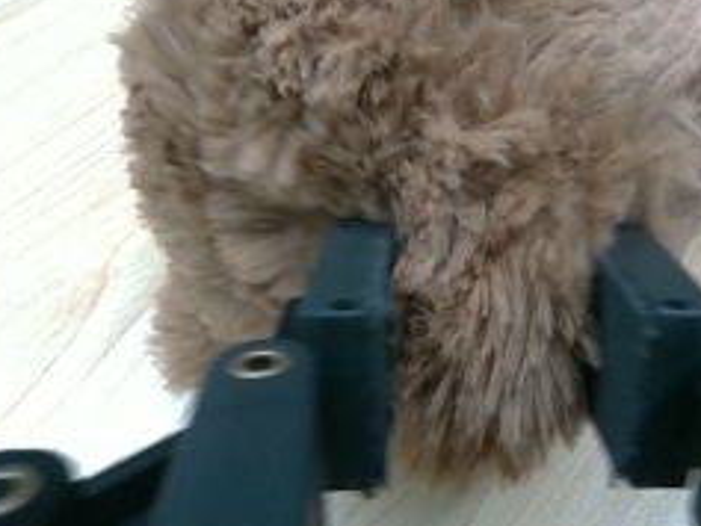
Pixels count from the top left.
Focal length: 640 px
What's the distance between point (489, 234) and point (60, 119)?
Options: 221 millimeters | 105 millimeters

221 millimeters

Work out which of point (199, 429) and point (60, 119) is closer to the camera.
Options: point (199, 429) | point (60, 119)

point (199, 429)

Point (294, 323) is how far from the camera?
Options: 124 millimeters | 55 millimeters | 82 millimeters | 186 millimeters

82 millimeters

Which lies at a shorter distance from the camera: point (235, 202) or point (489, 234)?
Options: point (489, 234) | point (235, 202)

point (489, 234)

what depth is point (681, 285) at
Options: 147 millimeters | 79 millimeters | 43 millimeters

79 millimeters

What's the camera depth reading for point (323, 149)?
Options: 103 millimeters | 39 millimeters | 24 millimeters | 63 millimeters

103 millimeters

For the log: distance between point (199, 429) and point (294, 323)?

19 millimeters.

